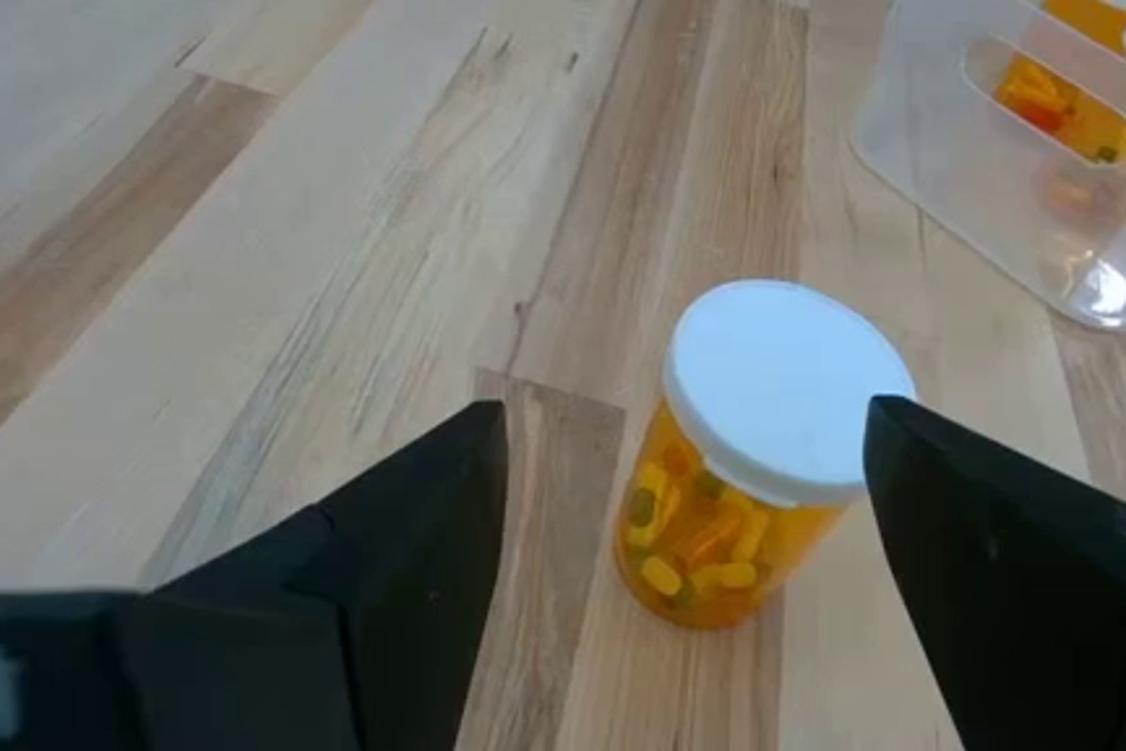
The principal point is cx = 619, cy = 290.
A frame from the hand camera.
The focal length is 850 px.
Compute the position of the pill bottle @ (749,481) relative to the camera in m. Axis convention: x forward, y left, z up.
(0.143, -0.022, -0.032)

